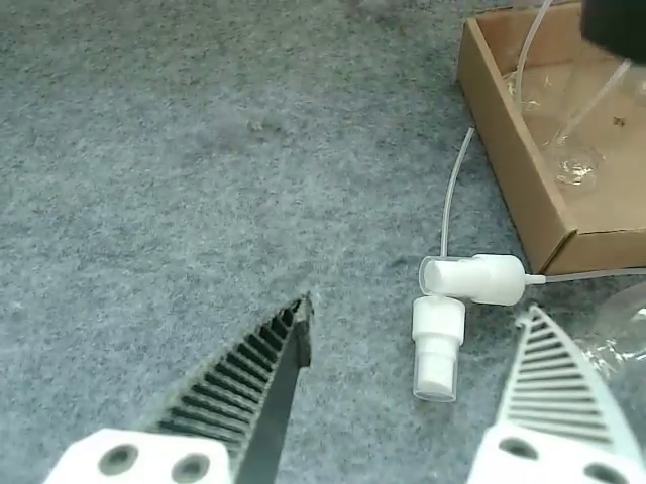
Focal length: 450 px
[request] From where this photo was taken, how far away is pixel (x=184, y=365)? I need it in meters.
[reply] 0.210 m
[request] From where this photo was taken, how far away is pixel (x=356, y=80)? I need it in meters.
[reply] 0.301 m
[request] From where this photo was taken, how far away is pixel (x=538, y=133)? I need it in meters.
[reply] 0.265 m
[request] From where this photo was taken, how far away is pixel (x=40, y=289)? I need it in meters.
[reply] 0.236 m
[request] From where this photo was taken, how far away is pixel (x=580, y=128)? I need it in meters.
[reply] 0.266 m
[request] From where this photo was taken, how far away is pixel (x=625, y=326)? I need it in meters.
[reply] 0.205 m
